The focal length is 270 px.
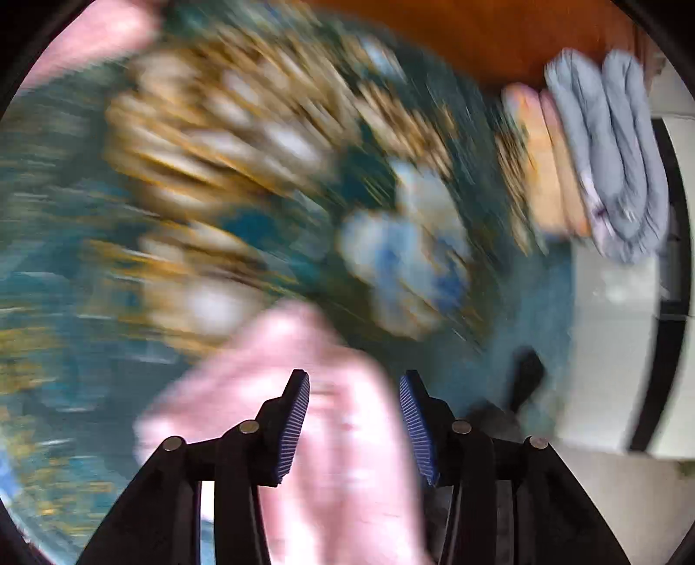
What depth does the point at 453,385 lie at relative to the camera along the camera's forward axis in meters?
0.344

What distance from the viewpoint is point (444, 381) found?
0.331 meters

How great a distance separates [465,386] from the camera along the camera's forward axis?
363 mm

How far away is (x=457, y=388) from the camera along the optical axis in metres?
0.351

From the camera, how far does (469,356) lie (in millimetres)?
363

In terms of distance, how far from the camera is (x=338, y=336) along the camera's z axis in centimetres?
23.7
